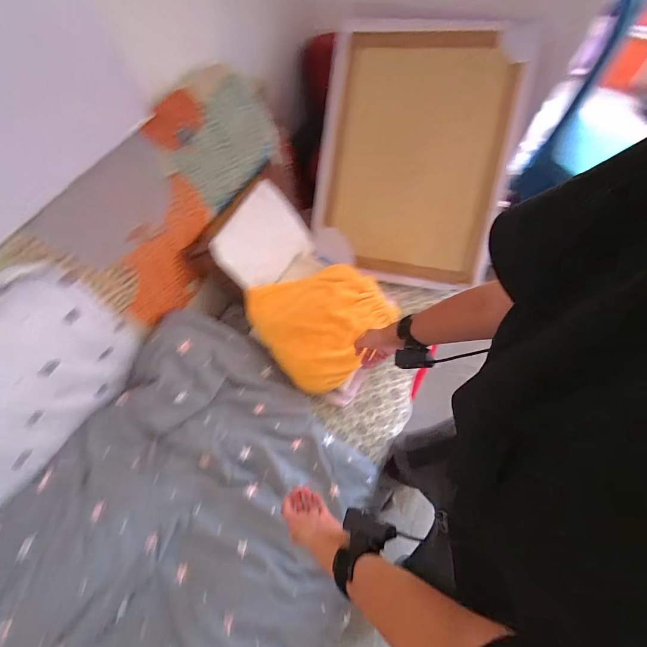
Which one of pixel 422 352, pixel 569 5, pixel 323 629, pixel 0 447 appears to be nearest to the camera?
pixel 422 352

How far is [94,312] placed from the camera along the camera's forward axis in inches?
28.48

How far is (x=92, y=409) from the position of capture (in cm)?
79.1

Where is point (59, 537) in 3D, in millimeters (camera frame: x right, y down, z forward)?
(-571, 462, 719)

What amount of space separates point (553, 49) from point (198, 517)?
156.5 centimetres

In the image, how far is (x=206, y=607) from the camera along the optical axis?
729 mm

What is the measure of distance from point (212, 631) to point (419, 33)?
5.172 ft

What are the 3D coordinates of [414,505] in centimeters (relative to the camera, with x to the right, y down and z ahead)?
(33.8, 67.4, 123.2)

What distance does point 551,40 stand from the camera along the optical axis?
2.943 ft

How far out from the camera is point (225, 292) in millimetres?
1002

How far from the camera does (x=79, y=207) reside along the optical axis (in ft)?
2.343

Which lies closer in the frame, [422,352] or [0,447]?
[422,352]

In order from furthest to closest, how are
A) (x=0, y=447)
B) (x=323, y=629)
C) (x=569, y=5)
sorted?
(x=569, y=5) → (x=323, y=629) → (x=0, y=447)

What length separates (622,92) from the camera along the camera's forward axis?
6.359 ft

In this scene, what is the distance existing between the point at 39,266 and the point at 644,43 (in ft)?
9.377

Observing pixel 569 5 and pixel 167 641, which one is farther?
pixel 569 5

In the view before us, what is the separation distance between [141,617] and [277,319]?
2.386ft

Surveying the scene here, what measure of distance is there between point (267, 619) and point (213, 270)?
0.852 m

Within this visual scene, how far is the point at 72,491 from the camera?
743 mm

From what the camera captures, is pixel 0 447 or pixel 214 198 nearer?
pixel 0 447

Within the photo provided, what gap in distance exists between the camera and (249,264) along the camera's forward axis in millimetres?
987

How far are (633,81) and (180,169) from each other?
2.599m

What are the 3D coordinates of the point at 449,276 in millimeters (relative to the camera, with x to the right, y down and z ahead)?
(407, -151, 1076)
